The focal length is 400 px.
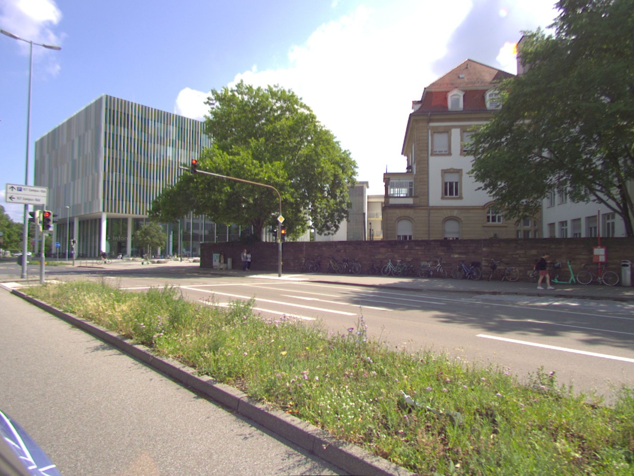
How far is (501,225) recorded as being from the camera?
38.0 m

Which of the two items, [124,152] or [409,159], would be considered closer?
[409,159]

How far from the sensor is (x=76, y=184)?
77434 millimetres

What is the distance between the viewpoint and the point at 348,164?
110 feet

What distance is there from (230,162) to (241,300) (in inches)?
704

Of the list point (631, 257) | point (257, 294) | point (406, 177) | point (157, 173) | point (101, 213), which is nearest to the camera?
point (257, 294)

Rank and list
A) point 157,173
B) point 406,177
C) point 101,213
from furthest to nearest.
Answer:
point 157,173 > point 101,213 > point 406,177

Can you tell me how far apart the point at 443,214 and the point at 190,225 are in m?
54.6

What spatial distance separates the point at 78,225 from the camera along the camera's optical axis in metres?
79.6

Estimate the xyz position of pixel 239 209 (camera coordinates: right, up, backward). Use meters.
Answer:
(-5.77, 2.06, -29.71)

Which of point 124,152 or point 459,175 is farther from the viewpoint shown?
point 124,152

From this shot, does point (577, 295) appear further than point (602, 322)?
Yes

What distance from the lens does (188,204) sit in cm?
3378

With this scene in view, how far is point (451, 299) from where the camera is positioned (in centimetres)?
1468

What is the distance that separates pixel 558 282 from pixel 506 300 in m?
5.89

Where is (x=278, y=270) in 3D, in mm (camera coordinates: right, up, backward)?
(-3025, -2525, -31665)

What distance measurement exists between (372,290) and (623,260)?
39.0 ft

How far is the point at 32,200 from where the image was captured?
21013 millimetres

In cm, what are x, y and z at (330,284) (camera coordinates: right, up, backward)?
(72, -245, -2135)

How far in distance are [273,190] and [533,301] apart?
1701 cm

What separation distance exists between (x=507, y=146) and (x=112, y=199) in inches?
2671

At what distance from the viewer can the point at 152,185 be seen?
75.6 metres

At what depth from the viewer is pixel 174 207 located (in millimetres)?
31258
